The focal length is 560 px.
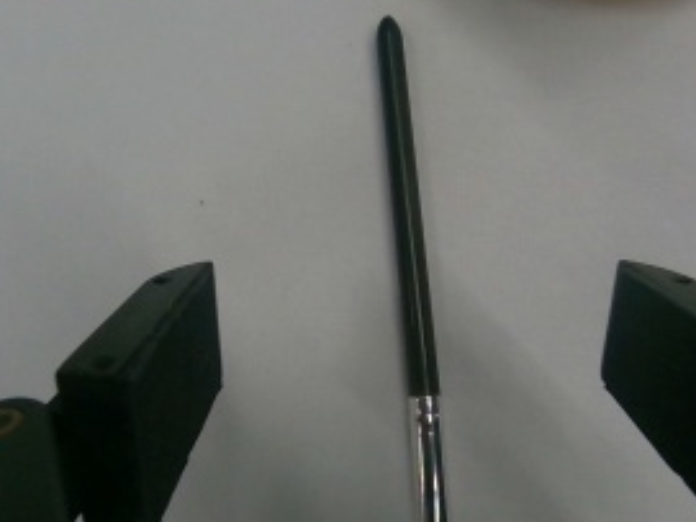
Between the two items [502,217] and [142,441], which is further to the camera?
[502,217]

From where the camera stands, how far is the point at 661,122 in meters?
0.151

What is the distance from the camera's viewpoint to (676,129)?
0.150m

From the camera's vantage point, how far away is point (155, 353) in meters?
0.072

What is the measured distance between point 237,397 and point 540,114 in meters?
0.109

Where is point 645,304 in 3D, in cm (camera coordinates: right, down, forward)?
(4.7, 0.7, 8.6)

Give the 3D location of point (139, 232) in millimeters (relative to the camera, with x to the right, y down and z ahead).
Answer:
(-54, -7, 147)

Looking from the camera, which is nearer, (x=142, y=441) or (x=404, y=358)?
(x=142, y=441)

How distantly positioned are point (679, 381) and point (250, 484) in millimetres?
95

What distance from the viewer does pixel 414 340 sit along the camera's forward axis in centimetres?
13.6

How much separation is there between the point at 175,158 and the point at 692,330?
126mm

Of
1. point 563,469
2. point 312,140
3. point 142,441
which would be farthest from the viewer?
point 312,140

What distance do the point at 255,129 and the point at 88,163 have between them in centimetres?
4.6

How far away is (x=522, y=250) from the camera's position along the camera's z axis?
0.143 metres

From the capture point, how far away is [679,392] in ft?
0.261

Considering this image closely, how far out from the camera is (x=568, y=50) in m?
0.156

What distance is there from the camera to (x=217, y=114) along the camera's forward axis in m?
0.154
